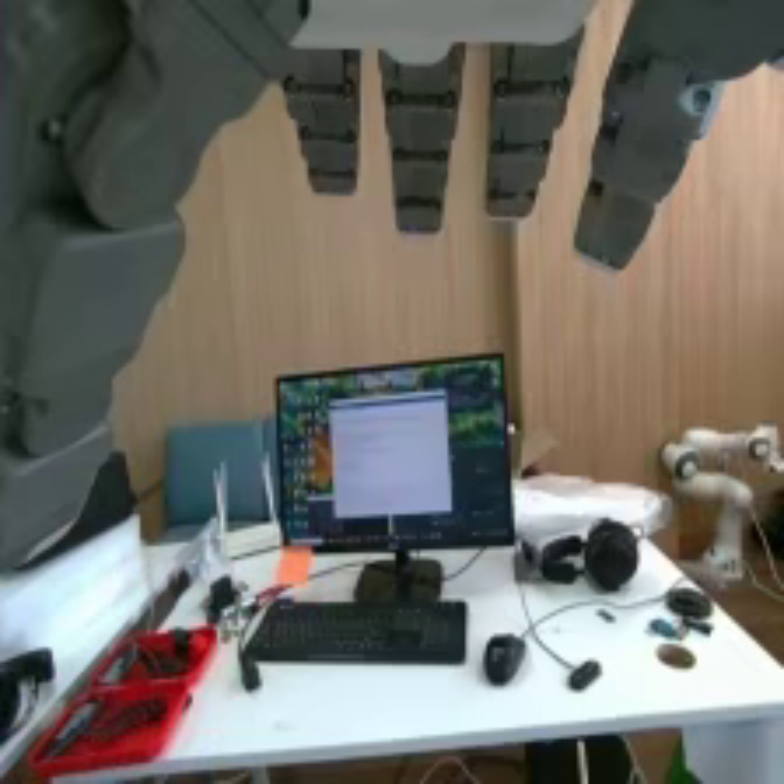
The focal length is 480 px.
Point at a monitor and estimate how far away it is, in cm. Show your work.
Location: (393, 460)
Endpoints: (281, 487), (504, 473)
Span in the image = √((504 - 281)² + (487 - 473)²) = 223 px
True span ≈ 52.5 cm
Depth = focal length × true span / span in the image = 480 × 52.5 / 223 = 113.0 cm
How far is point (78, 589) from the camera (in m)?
1.12
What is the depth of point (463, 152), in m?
2.64
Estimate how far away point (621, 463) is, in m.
2.60
